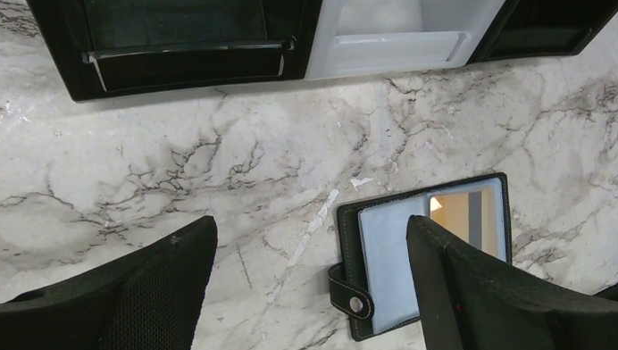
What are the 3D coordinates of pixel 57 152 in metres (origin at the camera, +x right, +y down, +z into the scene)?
(-0.136, -0.012, 0.217)

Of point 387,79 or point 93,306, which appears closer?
point 93,306

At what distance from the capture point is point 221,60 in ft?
0.658

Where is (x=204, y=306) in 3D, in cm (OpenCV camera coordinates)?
(-6.6, 8.4, 25.1)

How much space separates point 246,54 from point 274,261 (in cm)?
13.6

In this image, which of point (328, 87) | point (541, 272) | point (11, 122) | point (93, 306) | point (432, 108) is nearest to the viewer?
point (93, 306)

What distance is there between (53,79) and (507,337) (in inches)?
9.46

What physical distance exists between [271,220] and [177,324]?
0.491 feet

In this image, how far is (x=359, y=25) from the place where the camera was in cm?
26.8

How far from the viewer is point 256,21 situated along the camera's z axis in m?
0.242

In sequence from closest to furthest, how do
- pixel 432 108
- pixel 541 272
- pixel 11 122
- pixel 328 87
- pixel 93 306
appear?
pixel 93 306, pixel 11 122, pixel 328 87, pixel 432 108, pixel 541 272

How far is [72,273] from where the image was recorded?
22.3 cm

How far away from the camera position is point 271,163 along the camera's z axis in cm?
25.8

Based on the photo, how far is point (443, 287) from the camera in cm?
10.4

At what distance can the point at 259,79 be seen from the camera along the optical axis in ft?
0.720

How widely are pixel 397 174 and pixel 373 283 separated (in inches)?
3.25

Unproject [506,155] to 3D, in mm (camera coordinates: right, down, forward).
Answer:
(173, -17, 327)

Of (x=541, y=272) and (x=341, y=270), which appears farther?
(x=541, y=272)

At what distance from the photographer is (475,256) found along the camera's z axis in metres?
0.098

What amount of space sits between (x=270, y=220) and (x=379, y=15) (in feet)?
0.534

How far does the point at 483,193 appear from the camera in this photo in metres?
0.305

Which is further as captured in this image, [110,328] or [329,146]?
[329,146]

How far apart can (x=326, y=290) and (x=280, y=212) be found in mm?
68
